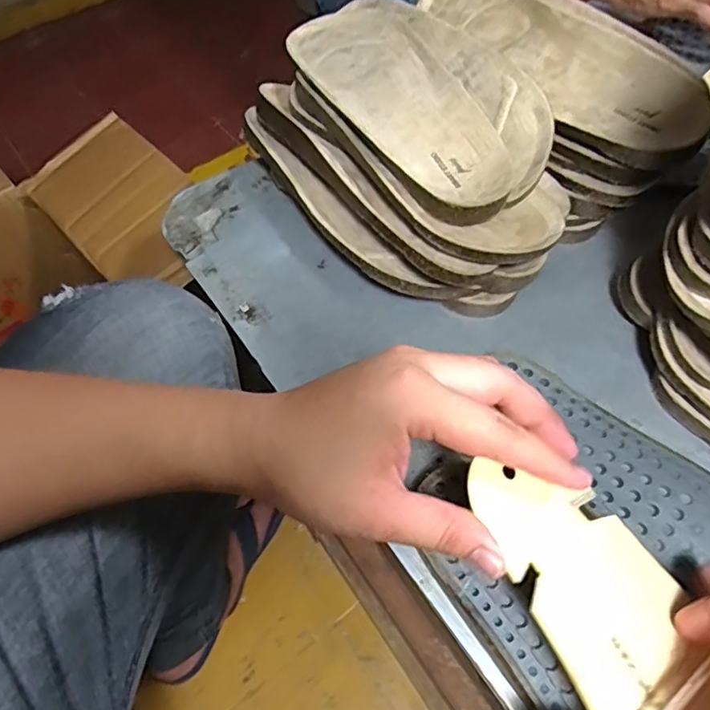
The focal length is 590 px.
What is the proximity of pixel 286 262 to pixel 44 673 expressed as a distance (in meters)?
0.340

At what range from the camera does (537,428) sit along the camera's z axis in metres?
0.315

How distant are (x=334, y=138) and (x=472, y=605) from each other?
1.252 ft

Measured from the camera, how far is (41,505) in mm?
306

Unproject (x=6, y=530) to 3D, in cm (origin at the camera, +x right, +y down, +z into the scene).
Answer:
(-18.2, 9.1, 31.2)

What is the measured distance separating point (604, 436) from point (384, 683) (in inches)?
20.07

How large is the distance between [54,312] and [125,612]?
8.04 inches

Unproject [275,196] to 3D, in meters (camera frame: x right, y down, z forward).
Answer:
(-0.078, -0.155, 0.574)

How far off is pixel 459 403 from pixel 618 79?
13.84 inches

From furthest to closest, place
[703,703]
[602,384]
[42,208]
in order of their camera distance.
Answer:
[42,208] > [602,384] > [703,703]

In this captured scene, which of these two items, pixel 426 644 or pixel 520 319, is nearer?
pixel 520 319

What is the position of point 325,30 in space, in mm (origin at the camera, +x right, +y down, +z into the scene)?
(-28, -312, 559)

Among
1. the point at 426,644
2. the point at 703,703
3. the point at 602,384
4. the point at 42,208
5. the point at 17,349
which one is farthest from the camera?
the point at 42,208

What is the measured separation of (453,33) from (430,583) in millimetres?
449

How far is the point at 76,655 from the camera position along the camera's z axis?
366 millimetres

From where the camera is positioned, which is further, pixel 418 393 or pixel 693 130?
pixel 693 130

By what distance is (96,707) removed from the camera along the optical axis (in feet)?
1.209

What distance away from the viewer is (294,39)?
55.7 cm

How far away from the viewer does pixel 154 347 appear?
1.300ft

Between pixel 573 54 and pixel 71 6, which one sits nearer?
pixel 573 54

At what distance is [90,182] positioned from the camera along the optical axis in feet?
2.430

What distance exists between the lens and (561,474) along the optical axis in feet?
0.943

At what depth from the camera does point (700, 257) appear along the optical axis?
364 millimetres
